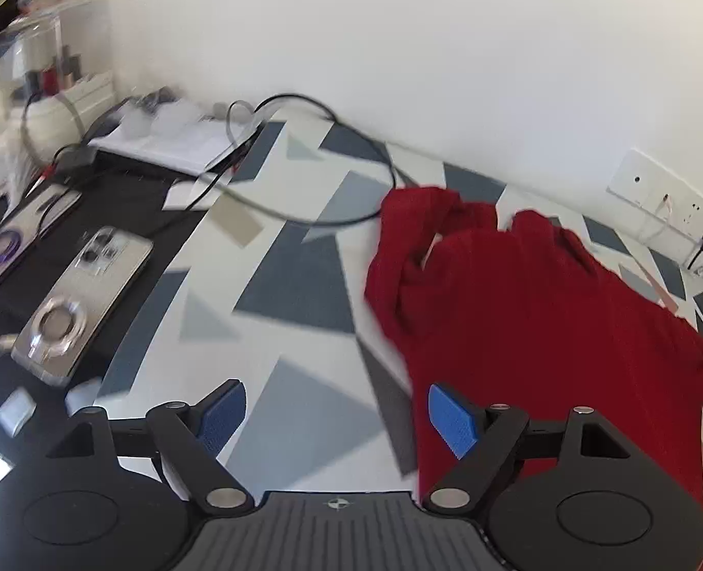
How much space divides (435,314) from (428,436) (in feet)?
0.37

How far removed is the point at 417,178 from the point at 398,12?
239mm

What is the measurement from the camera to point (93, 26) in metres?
0.44

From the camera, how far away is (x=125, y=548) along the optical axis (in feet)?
0.13

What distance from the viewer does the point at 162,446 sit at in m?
0.07

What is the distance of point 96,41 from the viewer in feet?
1.53

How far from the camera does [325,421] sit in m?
0.27

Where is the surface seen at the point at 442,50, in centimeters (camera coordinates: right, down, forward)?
(12.7, -32.4, 44.6)

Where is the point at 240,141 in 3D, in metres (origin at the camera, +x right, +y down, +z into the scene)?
(-0.155, -0.206, 0.503)

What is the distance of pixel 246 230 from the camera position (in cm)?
38.8

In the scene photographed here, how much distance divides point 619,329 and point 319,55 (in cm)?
53.9

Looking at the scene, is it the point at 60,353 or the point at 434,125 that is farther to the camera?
the point at 434,125

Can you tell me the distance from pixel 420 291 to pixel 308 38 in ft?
1.30

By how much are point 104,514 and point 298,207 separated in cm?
40.1

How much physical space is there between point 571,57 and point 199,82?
1.862 ft

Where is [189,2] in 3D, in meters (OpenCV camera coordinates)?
(-0.239, -0.432, 0.426)

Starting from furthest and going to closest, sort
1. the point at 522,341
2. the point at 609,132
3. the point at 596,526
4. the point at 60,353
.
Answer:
the point at 609,132
the point at 522,341
the point at 60,353
the point at 596,526

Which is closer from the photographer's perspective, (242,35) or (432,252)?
(432,252)

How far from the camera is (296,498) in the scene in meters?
0.06

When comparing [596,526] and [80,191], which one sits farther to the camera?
[80,191]

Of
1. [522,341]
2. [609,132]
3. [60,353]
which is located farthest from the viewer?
[609,132]

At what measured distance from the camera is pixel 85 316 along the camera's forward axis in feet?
0.89

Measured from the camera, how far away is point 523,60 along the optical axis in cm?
42.7
